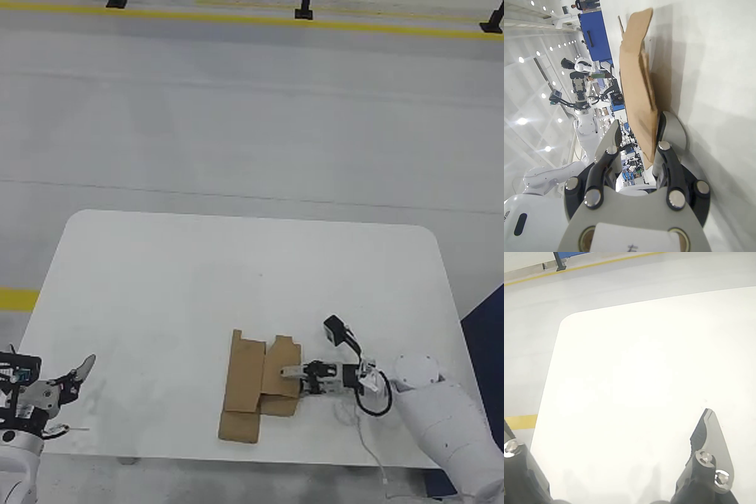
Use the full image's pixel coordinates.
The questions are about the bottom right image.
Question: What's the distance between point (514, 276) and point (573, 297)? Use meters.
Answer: Looks like 1.348 m.

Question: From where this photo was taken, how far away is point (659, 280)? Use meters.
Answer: It's about 2.140 m away.

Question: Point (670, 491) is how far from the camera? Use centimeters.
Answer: 22.0 cm, roughly.

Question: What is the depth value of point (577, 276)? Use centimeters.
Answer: 250.9 cm, roughly.

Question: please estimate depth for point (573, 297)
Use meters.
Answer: Maybe 2.170 m.

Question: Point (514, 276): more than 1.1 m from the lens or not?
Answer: yep

